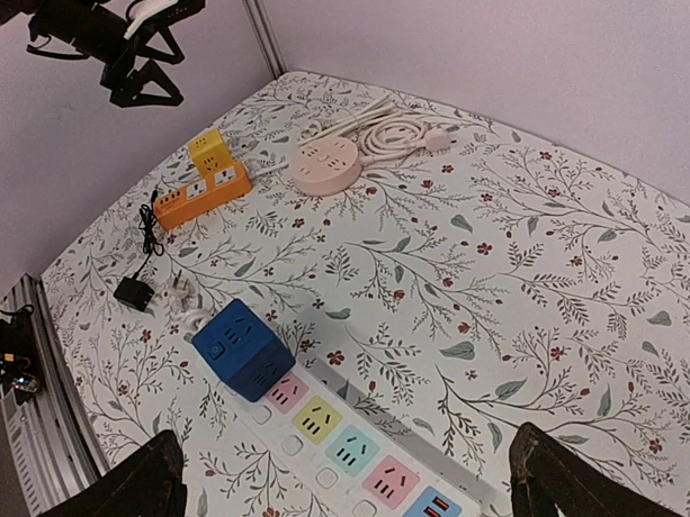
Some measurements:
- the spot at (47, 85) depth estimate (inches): 19.5
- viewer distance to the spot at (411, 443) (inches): 12.1
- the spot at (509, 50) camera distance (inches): 17.0
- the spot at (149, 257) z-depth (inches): 20.8
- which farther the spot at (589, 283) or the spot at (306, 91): spot at (306, 91)
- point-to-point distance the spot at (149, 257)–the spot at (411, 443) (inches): 17.7
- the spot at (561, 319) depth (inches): 13.3
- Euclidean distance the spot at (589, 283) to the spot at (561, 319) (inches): 2.3
